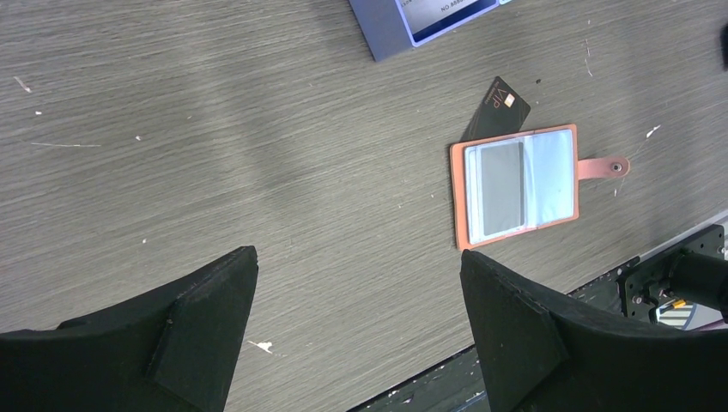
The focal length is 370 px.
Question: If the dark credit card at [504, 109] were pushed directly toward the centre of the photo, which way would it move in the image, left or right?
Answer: left

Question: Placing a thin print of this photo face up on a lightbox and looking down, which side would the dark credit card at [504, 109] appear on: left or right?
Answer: right

